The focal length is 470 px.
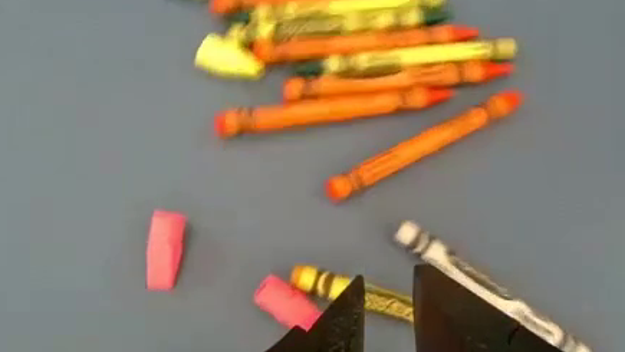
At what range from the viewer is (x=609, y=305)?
0.538 feet

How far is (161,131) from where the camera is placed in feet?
0.591

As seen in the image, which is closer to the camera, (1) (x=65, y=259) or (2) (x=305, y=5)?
(1) (x=65, y=259)

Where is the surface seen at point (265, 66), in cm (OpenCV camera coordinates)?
(-1.9, -4.3, 19.0)

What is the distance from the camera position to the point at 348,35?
0.192 meters

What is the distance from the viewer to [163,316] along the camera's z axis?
158 millimetres

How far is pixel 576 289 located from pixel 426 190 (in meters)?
0.067

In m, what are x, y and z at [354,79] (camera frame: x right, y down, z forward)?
(0.017, -0.038, 0.187)

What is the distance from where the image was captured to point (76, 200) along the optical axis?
0.170 metres

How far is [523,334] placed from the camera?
6.9 cm

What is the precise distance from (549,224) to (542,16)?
9.5 centimetres

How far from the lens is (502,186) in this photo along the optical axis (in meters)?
0.178

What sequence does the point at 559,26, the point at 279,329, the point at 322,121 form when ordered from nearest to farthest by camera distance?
the point at 279,329 → the point at 322,121 → the point at 559,26

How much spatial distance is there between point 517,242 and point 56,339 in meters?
0.166

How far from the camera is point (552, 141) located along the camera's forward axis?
0.185 m

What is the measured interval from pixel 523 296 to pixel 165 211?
0.439 feet

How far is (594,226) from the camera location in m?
0.174

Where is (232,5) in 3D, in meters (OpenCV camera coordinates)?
(-0.032, -0.069, 0.194)

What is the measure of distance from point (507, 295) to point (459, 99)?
3.14 inches

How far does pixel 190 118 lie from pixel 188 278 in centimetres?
6.1

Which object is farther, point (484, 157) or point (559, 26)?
point (559, 26)

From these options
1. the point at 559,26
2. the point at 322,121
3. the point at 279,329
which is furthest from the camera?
the point at 559,26

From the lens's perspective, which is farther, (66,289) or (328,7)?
(328,7)
